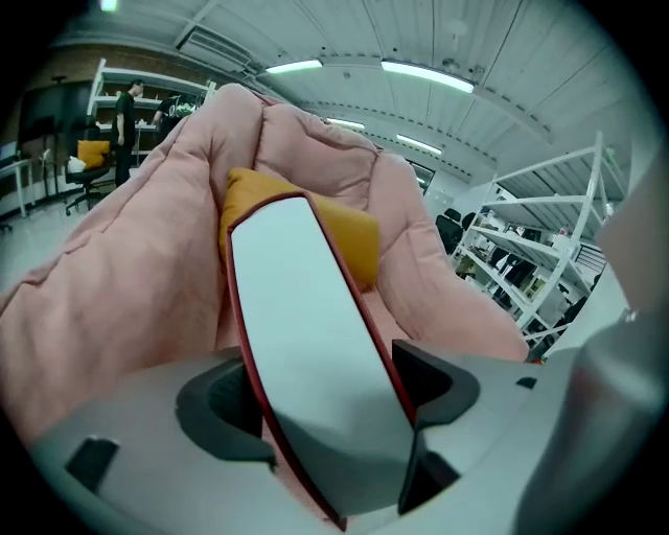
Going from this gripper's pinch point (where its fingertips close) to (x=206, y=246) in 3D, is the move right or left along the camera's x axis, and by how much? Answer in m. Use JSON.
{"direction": "left", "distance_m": 0.167}

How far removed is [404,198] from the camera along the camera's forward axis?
41.9 centimetres

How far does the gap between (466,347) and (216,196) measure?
19.83 inches

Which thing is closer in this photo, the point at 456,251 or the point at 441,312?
the point at 441,312

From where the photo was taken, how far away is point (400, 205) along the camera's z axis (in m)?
0.416

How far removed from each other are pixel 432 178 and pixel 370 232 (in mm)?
5426

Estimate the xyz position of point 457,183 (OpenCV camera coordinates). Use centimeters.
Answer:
(373.9, -256.1, 378.6)

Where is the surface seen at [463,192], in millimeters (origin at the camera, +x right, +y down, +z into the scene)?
(3881, -2243, 3734)

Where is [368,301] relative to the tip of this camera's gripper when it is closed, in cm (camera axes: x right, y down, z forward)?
(7.6, 3.3, 27.4)

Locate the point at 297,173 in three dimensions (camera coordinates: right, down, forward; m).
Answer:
(-0.095, -0.235, 0.359)

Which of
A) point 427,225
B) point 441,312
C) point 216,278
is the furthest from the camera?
point 427,225

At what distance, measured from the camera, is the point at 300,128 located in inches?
12.64

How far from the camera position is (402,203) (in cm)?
41.6

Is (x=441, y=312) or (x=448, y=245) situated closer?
(x=441, y=312)

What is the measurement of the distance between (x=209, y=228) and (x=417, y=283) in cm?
38.6

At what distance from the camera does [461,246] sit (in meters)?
2.090

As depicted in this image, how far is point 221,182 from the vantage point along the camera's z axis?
221 millimetres

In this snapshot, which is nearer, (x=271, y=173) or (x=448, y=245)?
(x=271, y=173)

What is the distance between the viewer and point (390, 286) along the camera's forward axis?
0.369 m

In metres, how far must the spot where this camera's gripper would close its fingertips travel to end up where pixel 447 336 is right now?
0.250

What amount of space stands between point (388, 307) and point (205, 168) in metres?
0.450

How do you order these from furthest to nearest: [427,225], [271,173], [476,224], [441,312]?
[476,224] → [427,225] → [271,173] → [441,312]

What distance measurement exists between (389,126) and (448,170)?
2.304 metres

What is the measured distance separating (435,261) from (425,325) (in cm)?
14.5

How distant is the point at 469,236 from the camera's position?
204.9 cm

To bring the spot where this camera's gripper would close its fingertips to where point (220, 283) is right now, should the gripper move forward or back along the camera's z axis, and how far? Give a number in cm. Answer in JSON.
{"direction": "forward", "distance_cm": 8.5}

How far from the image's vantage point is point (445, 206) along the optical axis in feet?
13.182
